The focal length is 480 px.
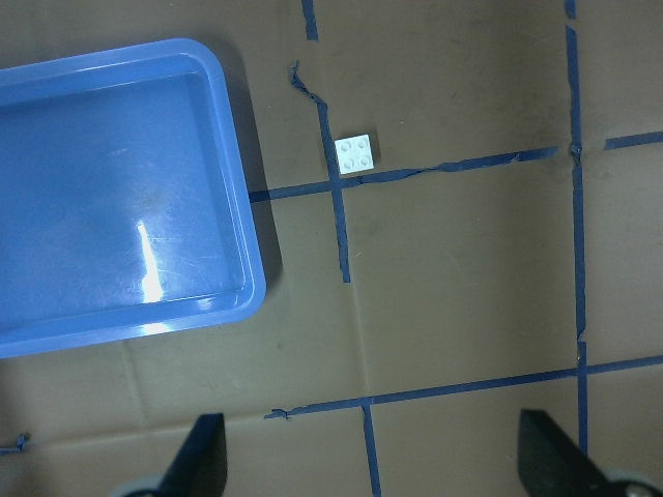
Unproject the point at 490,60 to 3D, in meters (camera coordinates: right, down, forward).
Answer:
(0.146, -0.175, 0.449)

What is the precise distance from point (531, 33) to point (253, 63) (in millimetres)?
259

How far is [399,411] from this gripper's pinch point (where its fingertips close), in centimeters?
39.6

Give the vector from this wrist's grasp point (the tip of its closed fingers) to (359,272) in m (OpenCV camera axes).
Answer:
(0.015, -0.033, 0.335)

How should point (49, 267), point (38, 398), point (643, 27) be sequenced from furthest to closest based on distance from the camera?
point (38, 398) > point (49, 267) > point (643, 27)

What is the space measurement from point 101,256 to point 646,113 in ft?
1.822

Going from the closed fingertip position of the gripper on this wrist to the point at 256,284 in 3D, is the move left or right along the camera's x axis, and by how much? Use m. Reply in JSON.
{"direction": "left", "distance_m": 0.086}

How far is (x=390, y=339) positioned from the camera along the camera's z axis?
1.681 feet

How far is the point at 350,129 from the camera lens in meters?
0.462

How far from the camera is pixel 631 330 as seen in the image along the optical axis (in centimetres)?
51.3

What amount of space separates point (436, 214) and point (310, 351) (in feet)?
0.641

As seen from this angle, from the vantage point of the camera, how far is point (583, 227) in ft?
1.596

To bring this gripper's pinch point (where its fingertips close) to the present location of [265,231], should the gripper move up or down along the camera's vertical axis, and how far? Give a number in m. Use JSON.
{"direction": "up", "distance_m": 0.075}

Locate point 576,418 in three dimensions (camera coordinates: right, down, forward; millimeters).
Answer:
(271, 190, 536)

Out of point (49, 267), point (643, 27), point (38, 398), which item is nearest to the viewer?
point (643, 27)

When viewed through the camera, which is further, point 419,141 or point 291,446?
point 291,446

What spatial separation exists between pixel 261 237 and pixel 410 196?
0.155m

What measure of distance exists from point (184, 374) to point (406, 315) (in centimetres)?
24.6

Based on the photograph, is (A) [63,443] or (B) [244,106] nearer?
(B) [244,106]

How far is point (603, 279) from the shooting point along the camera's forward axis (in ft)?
1.637

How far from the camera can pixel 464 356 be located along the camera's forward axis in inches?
20.38

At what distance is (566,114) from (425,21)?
0.529ft

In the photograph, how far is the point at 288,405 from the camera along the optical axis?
1.738 feet

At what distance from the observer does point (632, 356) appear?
52.0 centimetres

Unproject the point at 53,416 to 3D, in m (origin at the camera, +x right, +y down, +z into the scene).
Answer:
(-0.310, 0.186, 0.531)

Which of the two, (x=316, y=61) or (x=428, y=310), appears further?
(x=428, y=310)

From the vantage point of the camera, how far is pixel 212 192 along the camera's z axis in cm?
47.4
